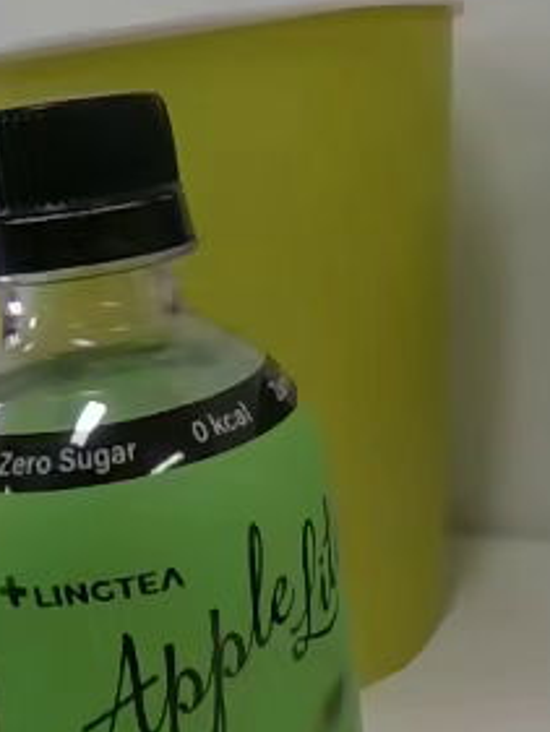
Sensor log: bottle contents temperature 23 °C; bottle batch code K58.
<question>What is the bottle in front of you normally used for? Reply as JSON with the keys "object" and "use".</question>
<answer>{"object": "bottle", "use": "holding a drink"}</answer>
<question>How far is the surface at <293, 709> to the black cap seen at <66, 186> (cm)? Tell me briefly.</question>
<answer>Approximately 7.6 centimeters.</answer>
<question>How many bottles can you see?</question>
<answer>Just one.</answer>
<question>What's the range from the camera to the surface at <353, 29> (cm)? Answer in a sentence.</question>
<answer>It's roughly 29.9 centimeters from the lens.</answer>
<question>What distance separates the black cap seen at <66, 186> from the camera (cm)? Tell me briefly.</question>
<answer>12.8 centimeters.</answer>
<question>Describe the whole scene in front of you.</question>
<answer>A bottle with a green label and a black cap stands in the foreground, cut off at the left and bottom of the view. Behind it is a large, plain yellow object with curved sides and a pale top edge. The surroundings are a plain, pale wall and surface.</answer>
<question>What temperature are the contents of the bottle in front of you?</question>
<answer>23 °C</answer>
